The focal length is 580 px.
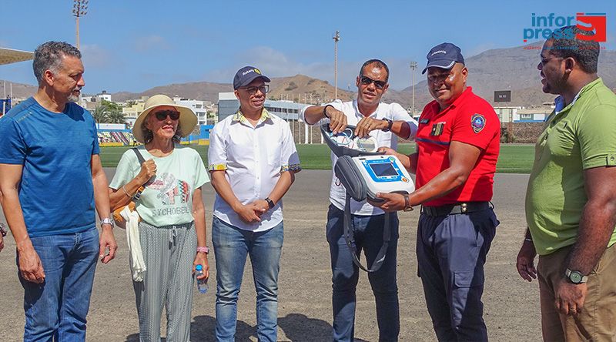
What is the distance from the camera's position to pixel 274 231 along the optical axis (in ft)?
16.4

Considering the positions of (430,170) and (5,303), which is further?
(5,303)

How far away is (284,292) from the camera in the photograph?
22.0ft

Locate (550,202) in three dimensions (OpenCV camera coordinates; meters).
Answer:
(1.40, 0.18, 3.38)

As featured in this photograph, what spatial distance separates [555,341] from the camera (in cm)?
360

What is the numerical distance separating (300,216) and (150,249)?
23.5 feet

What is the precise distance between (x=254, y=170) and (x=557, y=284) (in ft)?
8.43

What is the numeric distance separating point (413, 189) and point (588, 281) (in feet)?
3.92

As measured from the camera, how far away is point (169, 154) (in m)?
4.66

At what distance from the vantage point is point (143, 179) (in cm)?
439

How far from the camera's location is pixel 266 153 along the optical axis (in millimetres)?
5008

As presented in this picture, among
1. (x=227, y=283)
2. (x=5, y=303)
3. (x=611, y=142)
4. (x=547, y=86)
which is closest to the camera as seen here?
(x=611, y=142)

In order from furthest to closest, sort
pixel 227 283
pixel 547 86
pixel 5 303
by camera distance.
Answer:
pixel 5 303 → pixel 227 283 → pixel 547 86

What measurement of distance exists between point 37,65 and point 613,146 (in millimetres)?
3494

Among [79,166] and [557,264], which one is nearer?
[557,264]

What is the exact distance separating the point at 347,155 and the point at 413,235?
5806mm

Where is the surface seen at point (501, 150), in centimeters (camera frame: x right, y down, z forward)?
(1605, -169, 4847)

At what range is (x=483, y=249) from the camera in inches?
163

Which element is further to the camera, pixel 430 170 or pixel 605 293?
pixel 430 170

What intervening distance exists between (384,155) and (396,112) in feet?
3.84

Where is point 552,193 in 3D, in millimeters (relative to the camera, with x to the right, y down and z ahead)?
(1406, 131, 3365)

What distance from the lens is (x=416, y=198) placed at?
387cm

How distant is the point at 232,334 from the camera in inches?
191
